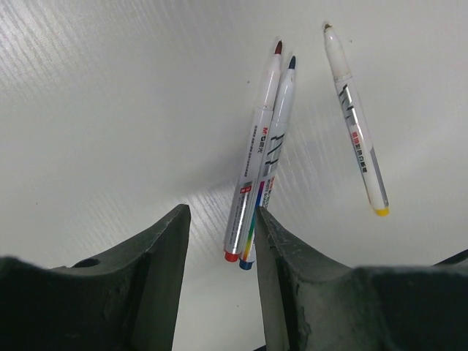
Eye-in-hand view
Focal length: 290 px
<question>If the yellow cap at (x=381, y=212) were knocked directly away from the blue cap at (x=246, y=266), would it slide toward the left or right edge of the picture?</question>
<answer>right</answer>
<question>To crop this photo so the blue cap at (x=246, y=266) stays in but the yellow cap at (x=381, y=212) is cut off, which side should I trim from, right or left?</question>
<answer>right</answer>
